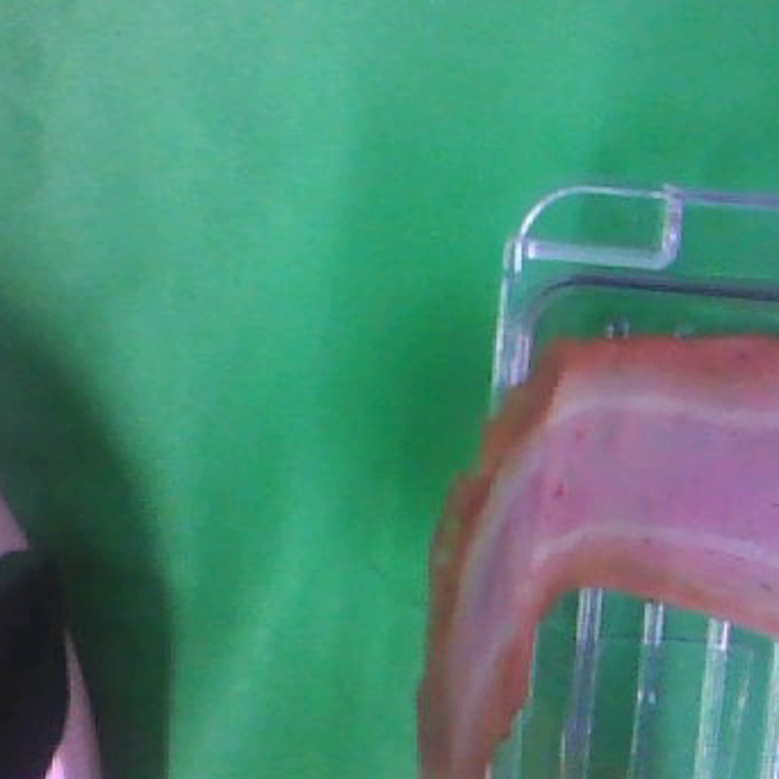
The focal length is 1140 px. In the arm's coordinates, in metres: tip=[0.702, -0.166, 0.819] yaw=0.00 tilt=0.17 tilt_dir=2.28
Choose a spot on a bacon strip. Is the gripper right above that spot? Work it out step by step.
Bacon strip: at (670, 502)
Where the gripper would land: (500, 565)
Error right in the image ~ 0.025 m
Error up in the image ~ -0.011 m, ignoring height (the point only appears above the landing spot because of the viewpoint)
Image right, in the arm's axes = (cos(yaw), sin(yaw)) = (cos(0.00), sin(0.00)) = (1.000, 0.000)
Image up, in the arm's axes = (-sin(yaw), cos(yaw)) = (0.000, 1.000)
Move = error right * image right + error up * image up = 0.025 * (1.000, 0.000) + (-0.011) * (0.000, 1.000) = (0.025, -0.011) m
Target = tip + move = (0.702, -0.166) + (0.025, -0.011) = (0.727, -0.177) m
Distance to move = sqrt(0.025**2 + (-0.011)**2) = 0.027 m
Lined up (within 0.02 m)? 0.027 >= 0.02, so no
